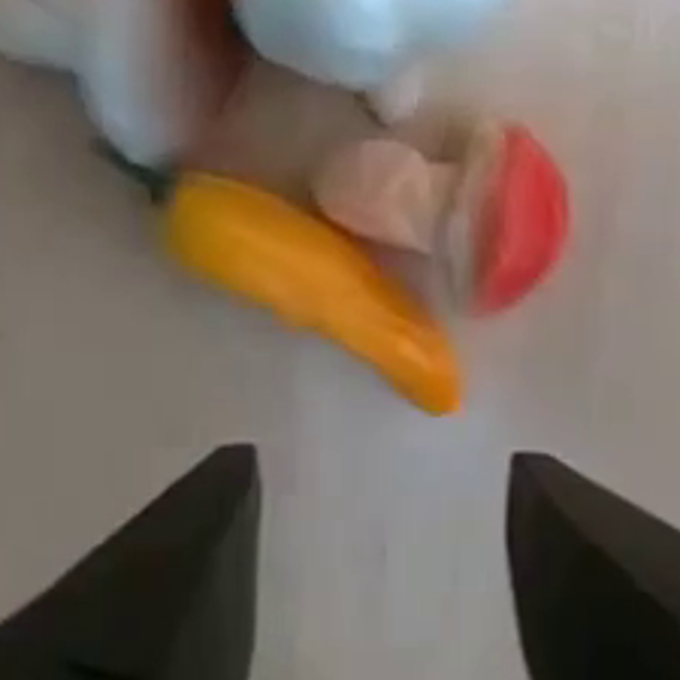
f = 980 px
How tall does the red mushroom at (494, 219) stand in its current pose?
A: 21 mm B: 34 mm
A

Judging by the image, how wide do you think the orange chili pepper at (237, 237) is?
14 mm

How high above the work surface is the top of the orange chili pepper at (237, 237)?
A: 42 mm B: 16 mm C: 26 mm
B

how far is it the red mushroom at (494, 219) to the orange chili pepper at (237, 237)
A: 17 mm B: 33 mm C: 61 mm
B

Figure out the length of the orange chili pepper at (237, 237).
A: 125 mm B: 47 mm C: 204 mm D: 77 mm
B

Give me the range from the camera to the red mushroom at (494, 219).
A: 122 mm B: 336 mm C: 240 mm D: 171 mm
A

